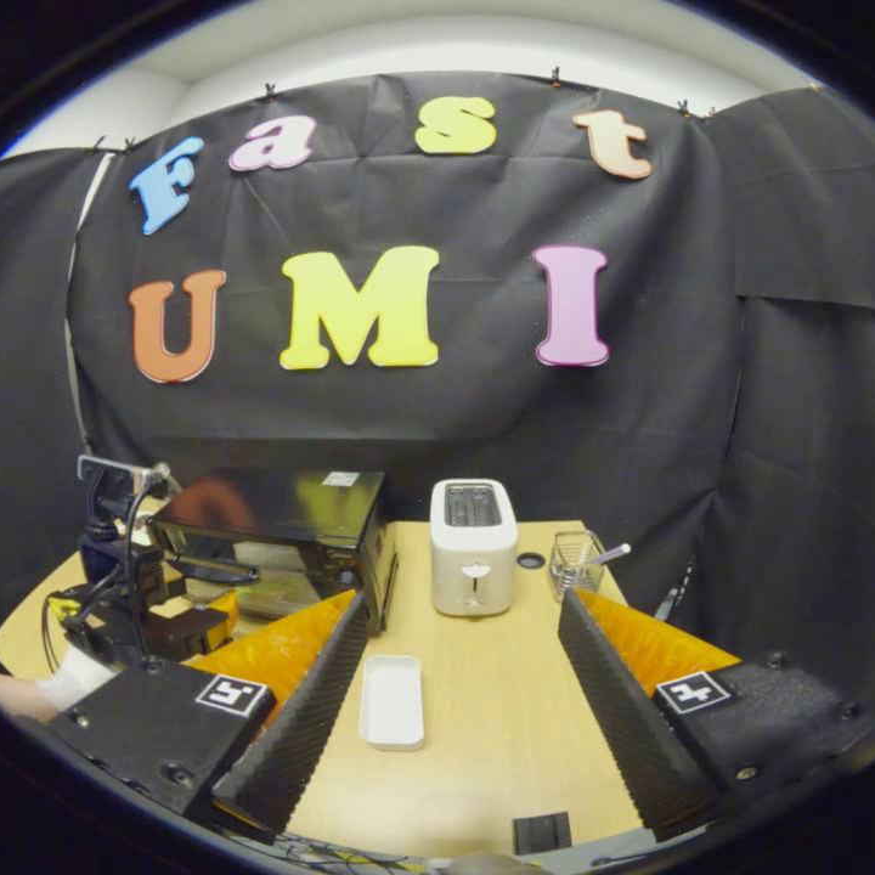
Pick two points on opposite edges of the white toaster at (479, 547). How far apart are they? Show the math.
Actual size ~ 11.4 cm
Edge pixels: (432, 547), (515, 547)
Size in the image = 515 - 432 = 83 px
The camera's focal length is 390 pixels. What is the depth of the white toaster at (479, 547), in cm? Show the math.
Distance = focal length * actual size / size in the image = 390 * 11.4 / 83 = 53.6 cm
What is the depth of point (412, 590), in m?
0.612
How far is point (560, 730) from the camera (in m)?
0.319
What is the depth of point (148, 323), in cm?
75.2
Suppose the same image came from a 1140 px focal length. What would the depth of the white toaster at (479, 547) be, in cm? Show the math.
Distance = focal length * actual size / size in the image = 1140 * 11.4 / 83 = 156.6 cm
